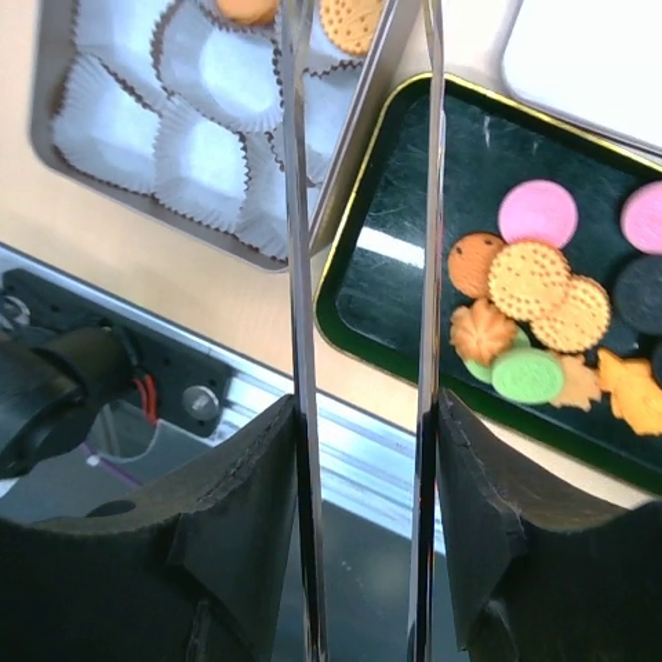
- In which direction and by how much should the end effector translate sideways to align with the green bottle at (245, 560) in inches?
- Not in the image.
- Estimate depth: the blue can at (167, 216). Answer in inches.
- Not visible.
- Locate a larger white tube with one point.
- No larger white tube visible.
- which way to nudge the arm for the cookies at (531, 275), left or right
- Right.
